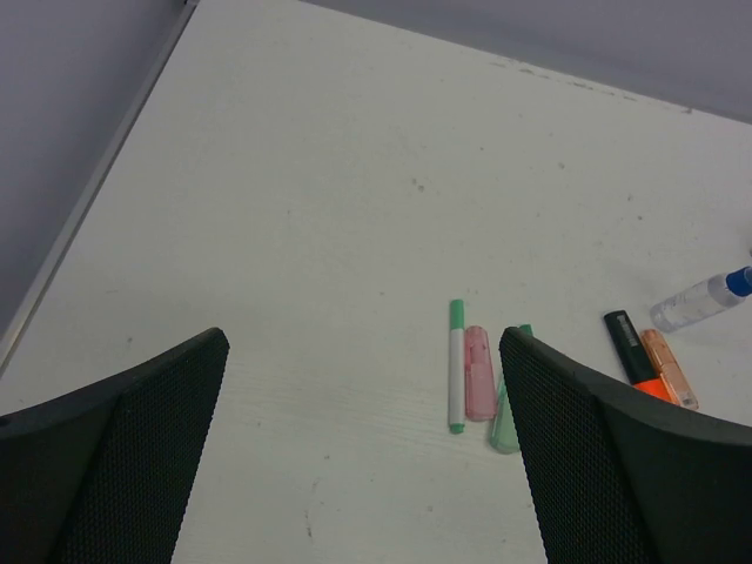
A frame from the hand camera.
The blue-capped bottle seen at 722,293 left of the hand?
a. Yes
b. No
Answer: b.
Quick check: is the green highlighter seen at 505,441 to the left of the end effector?
a. No
b. Yes
Answer: a.
in the frame, does the green highlighter seen at 505,441 sit left or right of the small orange highlighter seen at 662,357?
a. right
b. left
Answer: b.
If the goal is to move the gripper toward the pink highlighter seen at 478,369, is the correct sideways direction left or right?
a. left
b. right
Answer: b.
Would a 6 centimeters advance of the gripper leave its fingertips short of the spot where they're even with the green highlighter seen at 505,441?
a. Yes
b. No
Answer: a.
In the image, to move the blue-capped bottle seen at 722,293 to the green highlighter seen at 505,441, is the direction down or up?
a. down
b. up
Answer: a.
Would 10 centimeters of travel straight ahead put the fingertips short of the pink highlighter seen at 478,369?
a. No
b. Yes
Answer: b.
If the camera-carrying gripper advances 7 centimeters, do the fingertips travel past the point even with the small orange highlighter seen at 662,357?
a. Yes
b. No
Answer: b.
